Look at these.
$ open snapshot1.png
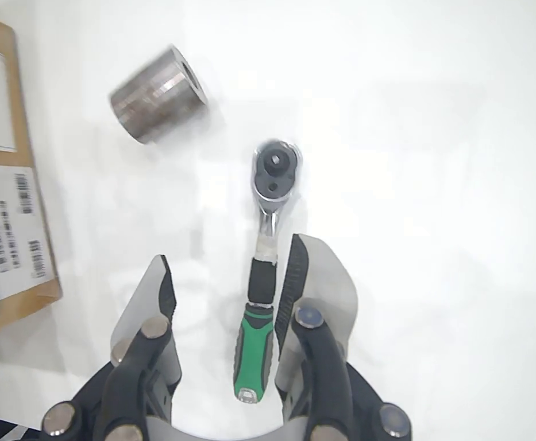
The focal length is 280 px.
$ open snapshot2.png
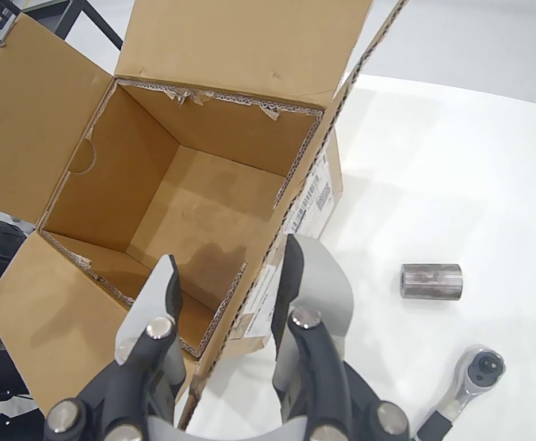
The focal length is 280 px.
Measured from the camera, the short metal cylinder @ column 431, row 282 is 28.6cm away.
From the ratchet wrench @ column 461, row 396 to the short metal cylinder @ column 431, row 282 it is 11.9cm.
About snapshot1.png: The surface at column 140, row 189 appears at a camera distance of 21.3cm.
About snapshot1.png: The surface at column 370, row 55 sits 18.2cm from the camera.
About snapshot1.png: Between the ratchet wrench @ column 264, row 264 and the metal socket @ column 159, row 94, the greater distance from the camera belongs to the ratchet wrench.
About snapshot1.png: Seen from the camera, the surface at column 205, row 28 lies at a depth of 18.8cm.
